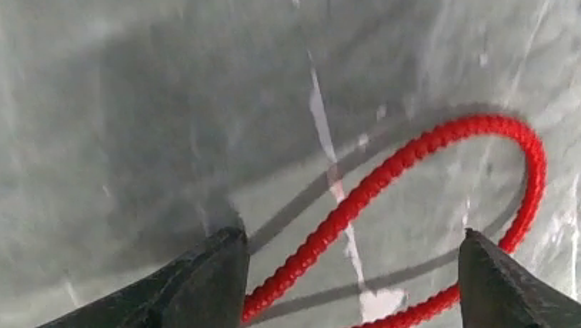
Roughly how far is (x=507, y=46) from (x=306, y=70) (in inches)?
2.09

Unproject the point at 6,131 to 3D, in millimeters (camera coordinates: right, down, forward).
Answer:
(-52, -6, 122)

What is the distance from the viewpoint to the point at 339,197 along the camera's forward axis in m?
0.159

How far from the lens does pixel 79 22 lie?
0.114 meters

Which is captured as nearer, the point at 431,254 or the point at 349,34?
the point at 349,34

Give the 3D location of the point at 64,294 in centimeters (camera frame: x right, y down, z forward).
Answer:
(-5.0, 3.0, 14.8)

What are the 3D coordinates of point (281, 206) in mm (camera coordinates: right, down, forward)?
(-1, 10, 154)

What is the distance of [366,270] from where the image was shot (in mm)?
179

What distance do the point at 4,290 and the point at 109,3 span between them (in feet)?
0.227

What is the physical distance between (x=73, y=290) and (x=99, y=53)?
0.059m

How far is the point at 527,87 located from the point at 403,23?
46mm

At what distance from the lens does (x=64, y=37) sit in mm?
115

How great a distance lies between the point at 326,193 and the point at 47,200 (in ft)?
0.206

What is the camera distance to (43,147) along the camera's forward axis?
0.126 m

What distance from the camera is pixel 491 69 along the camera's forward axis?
0.150 meters

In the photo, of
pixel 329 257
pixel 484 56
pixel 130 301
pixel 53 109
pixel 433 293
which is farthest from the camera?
pixel 433 293

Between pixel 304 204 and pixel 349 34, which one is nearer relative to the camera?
pixel 349 34

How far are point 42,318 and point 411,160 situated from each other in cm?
9.5

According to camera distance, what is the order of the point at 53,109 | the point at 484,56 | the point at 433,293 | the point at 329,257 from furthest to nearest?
1. the point at 433,293
2. the point at 329,257
3. the point at 484,56
4. the point at 53,109

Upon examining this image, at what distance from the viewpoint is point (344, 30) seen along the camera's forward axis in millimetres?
131

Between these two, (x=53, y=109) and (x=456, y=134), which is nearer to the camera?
(x=53, y=109)

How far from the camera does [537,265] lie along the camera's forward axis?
0.686ft

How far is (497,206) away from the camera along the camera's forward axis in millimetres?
182
